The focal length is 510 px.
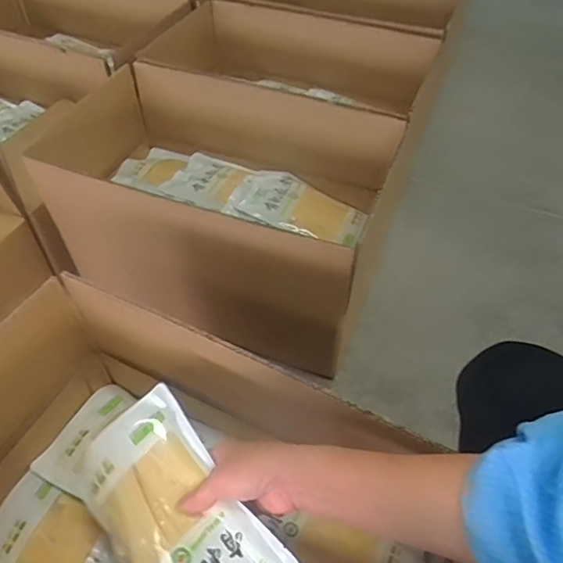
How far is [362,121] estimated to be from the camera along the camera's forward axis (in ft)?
2.834

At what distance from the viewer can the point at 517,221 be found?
132.0 centimetres

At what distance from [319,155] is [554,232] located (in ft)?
2.325

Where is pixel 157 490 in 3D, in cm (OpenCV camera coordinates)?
(-12.0, 20.3, 49.3)

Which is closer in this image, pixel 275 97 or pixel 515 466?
pixel 515 466

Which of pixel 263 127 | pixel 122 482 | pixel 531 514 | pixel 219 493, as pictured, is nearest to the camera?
pixel 531 514

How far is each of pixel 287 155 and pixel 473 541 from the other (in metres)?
0.801

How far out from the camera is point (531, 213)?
1285 millimetres

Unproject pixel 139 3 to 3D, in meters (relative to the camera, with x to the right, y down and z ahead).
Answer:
(-0.356, -0.698, 1.279)

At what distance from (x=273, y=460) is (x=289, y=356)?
0.474 m

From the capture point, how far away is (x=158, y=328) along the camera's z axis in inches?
23.00

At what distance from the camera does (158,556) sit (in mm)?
465

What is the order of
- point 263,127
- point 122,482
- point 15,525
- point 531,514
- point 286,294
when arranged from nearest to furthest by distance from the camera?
point 531,514, point 122,482, point 15,525, point 286,294, point 263,127

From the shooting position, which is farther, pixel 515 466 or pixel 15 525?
pixel 15 525

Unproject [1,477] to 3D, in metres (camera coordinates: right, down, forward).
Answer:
(-0.362, 0.253, 0.657)

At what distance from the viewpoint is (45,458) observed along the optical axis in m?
0.675

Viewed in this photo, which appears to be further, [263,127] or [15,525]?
[263,127]

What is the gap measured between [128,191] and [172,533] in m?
0.483

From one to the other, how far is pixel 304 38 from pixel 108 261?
0.734 m

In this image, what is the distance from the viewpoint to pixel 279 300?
0.802m

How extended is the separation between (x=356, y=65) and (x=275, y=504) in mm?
1012

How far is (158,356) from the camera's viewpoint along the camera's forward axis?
0.652 meters

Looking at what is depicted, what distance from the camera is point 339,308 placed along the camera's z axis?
0.753 meters
